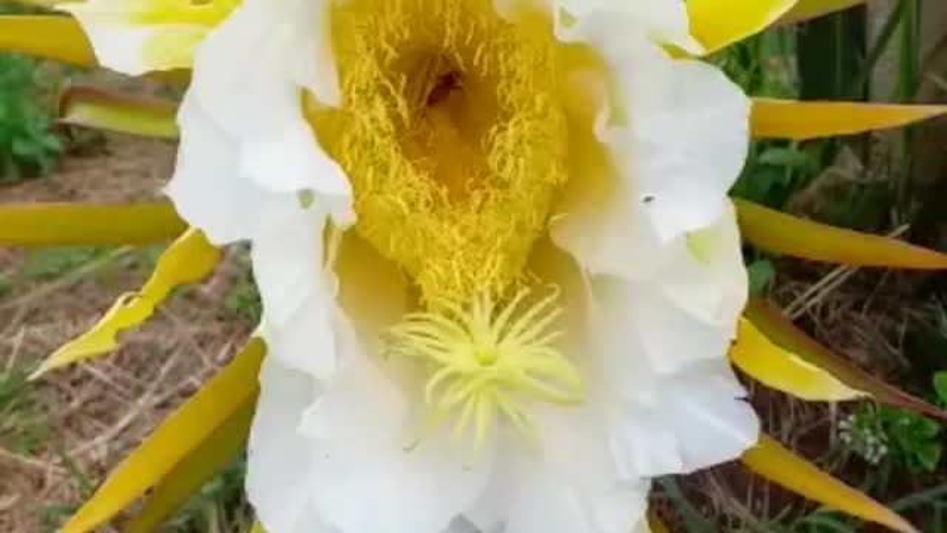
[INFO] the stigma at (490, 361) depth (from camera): 87.7 centimetres.
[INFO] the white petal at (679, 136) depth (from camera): 86.9 centimetres.
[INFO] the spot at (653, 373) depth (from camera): 88.8 centimetres.
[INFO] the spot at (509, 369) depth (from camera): 87.9 centimetres.
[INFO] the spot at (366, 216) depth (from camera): 93.1 centimetres.
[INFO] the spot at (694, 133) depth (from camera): 86.5 centimetres.
